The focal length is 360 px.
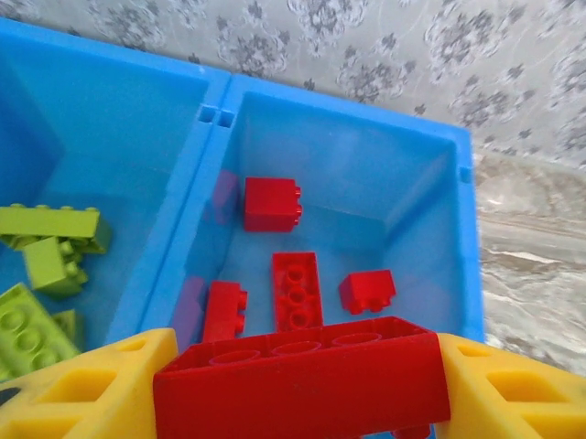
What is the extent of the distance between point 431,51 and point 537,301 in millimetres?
234

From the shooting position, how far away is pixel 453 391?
7.6cm

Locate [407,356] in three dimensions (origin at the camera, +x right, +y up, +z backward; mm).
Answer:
(23, -28, -74)

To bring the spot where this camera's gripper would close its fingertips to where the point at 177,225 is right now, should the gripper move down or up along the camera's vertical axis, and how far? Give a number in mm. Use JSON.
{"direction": "up", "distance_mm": 33}

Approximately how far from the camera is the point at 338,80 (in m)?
0.348

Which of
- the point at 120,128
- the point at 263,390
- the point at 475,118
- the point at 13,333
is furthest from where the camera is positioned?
the point at 475,118

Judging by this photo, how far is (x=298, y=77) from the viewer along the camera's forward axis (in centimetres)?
35.1

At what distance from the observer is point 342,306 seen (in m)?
0.272

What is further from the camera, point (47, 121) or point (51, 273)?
point (47, 121)

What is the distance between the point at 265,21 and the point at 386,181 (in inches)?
6.92

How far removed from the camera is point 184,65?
8.42 inches

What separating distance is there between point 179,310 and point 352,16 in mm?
264

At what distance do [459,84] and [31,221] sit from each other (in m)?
0.365

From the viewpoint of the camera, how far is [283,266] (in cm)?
26.3

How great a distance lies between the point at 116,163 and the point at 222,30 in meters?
0.149

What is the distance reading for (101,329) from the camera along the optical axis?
242 millimetres

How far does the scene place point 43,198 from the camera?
0.276m

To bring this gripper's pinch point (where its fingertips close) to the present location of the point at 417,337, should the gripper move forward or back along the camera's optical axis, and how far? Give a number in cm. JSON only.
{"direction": "back", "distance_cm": 1.7}

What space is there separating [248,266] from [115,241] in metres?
0.102

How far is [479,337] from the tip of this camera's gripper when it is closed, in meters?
0.112

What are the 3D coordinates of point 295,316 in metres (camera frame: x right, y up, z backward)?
(-0.002, -0.066, -0.247)

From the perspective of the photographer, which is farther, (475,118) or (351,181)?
(475,118)

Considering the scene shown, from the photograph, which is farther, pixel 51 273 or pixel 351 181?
pixel 351 181

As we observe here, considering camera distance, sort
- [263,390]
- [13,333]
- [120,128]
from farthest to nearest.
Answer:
1. [120,128]
2. [13,333]
3. [263,390]

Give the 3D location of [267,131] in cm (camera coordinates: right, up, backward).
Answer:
(-2.0, 5.9, -23.7)

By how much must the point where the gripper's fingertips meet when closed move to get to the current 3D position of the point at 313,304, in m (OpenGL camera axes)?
(0.010, -0.024, -0.159)

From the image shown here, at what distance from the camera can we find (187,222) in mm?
169
